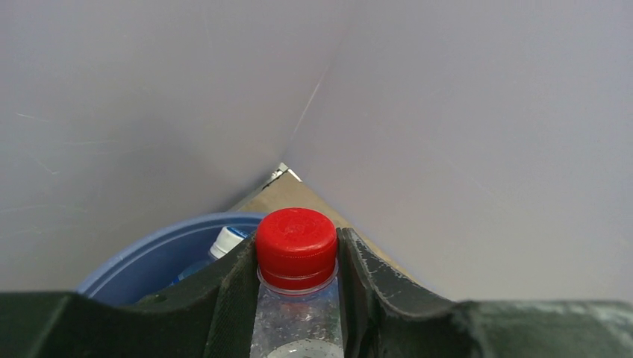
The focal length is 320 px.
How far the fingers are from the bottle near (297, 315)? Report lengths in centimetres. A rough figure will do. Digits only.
3
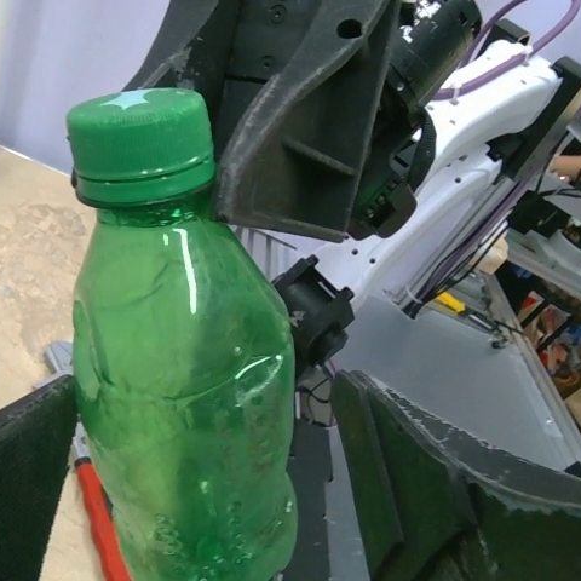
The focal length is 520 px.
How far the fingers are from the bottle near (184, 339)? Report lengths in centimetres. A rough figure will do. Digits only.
4
